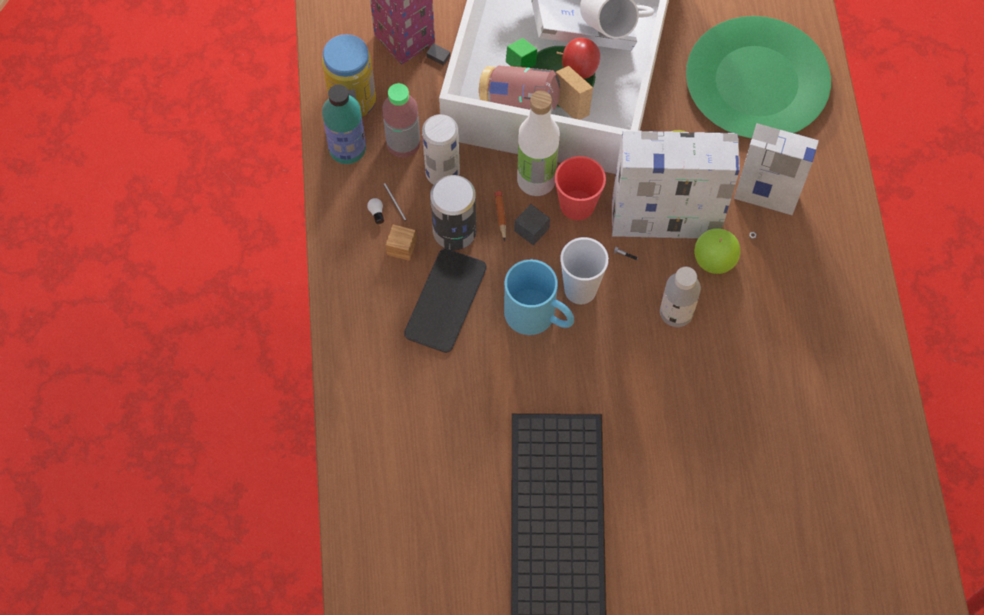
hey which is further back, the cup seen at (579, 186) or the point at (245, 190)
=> point at (245, 190)
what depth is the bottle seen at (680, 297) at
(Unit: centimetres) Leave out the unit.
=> 220
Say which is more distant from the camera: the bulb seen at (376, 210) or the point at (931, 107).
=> point at (931, 107)
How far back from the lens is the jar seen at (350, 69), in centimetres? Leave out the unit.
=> 231
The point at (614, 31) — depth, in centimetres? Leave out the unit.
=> 238
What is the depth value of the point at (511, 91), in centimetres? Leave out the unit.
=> 233
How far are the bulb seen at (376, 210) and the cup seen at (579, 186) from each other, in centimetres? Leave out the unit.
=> 31
